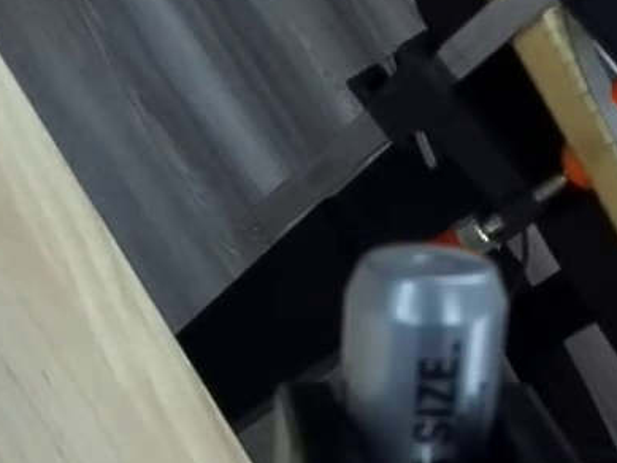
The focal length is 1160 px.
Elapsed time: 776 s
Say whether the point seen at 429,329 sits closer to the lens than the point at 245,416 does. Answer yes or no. Yes.
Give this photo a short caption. Gripper view near a wooden surface
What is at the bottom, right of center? It is a silver can with dark lettering on it.
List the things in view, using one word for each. can, clamp, wood, gripper, floor
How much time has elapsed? 776 seconds
